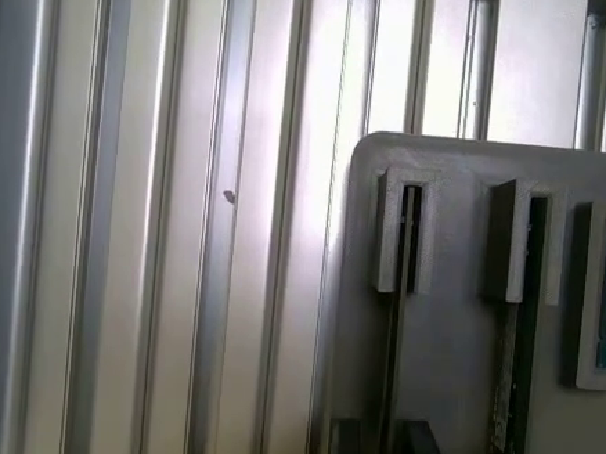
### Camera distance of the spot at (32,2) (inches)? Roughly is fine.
It's roughly 7 in from the lens.

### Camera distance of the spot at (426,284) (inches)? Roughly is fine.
It's roughly 6 in from the lens.

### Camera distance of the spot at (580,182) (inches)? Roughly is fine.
It's roughly 7 in from the lens.

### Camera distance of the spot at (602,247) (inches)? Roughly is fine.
It's roughly 6 in from the lens.

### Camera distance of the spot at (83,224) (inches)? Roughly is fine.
It's roughly 7 in from the lens.

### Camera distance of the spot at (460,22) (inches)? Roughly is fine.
It's roughly 7 in from the lens.

